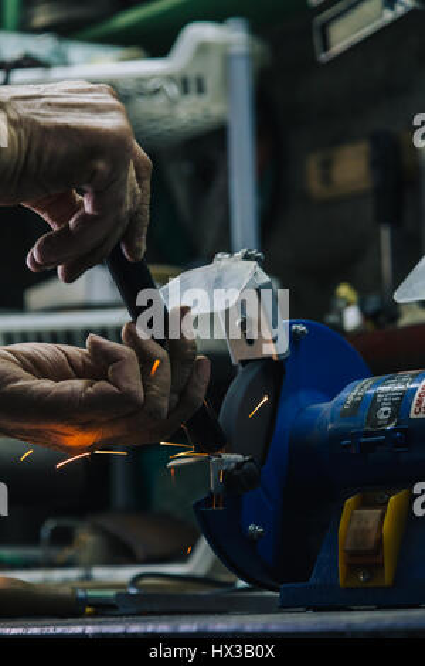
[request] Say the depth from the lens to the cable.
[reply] About 1.56 m.
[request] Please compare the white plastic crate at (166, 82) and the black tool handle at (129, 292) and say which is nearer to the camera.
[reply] The black tool handle.
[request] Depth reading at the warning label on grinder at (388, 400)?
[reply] About 1.22 m.
